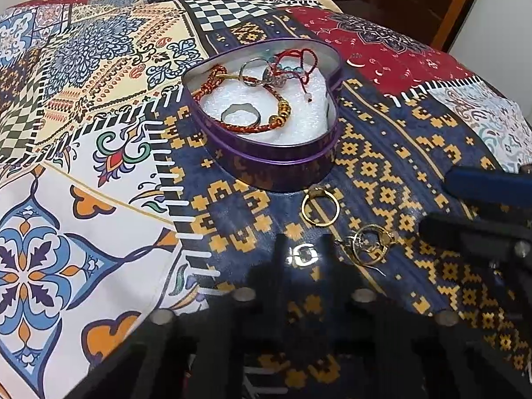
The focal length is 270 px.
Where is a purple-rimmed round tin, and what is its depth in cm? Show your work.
Location: (267, 167)
Edge pixels: (205, 135), (336, 101)
Size in pixels = sqrt((336 - 205)^2 + (135 - 101)^2) = 135 px
True size ≈ 6.8 cm
Depth = focal length * true size / size in pixels = 270 * 6.8 / 135 = 13.6 cm
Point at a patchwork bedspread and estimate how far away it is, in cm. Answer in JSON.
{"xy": [86, 224], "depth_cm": 11.2}
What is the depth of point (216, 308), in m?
0.07
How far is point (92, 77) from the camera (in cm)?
16.6
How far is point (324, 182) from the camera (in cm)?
14.3
